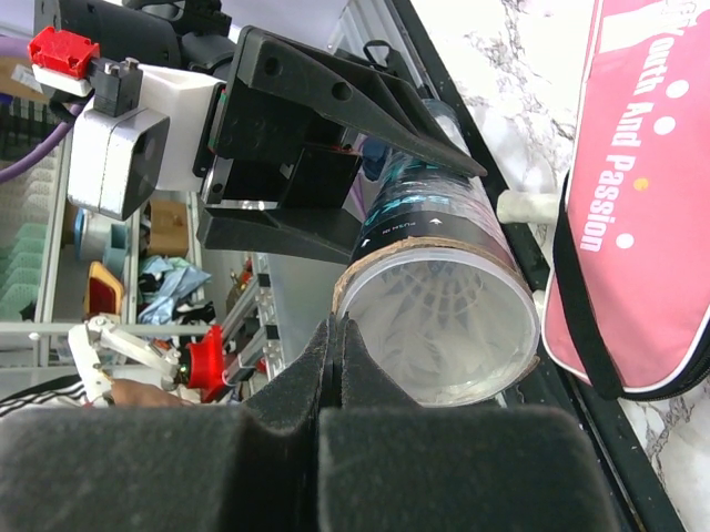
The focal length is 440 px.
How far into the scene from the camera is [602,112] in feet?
1.026

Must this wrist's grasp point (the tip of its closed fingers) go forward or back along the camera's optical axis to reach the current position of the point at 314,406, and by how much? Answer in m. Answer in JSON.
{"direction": "back", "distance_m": 0.072}

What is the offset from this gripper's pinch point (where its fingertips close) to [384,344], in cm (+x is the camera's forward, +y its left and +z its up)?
(1.5, -1.6, -0.9)

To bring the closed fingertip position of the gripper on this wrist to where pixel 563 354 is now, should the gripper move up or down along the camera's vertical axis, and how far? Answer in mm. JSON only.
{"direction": "down", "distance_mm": 42}

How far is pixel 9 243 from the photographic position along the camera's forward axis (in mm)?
1952

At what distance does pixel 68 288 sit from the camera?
2059mm

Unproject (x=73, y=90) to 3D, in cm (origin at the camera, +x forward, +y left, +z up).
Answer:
(16.8, 11.1, 6.9)

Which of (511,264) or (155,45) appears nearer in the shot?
(511,264)

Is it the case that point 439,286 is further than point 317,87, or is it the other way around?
point 317,87

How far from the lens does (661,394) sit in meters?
0.261

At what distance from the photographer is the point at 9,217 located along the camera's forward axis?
6.581 ft

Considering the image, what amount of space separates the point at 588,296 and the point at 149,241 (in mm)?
2265

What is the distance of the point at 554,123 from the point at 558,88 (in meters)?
0.032

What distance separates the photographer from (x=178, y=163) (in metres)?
0.216

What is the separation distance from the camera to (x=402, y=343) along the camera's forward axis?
165 mm

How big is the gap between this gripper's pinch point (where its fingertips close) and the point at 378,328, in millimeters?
19

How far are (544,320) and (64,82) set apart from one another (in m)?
0.320

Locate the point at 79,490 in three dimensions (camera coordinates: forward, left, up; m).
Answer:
(0.030, 0.020, -0.016)

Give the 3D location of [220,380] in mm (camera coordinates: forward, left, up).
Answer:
(1045, 332, -271)

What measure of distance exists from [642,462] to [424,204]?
0.918ft

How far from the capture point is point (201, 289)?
2.173m

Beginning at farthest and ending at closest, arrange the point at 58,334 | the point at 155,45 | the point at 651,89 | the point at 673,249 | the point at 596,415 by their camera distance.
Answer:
the point at 58,334 → the point at 596,415 → the point at 651,89 → the point at 673,249 → the point at 155,45

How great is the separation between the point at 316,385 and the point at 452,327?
0.291 ft

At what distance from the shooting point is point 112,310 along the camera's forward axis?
2.017 meters

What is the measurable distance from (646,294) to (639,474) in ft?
0.456

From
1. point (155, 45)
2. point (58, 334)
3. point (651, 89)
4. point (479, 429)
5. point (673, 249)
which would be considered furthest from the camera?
point (58, 334)

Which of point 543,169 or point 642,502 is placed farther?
point 543,169
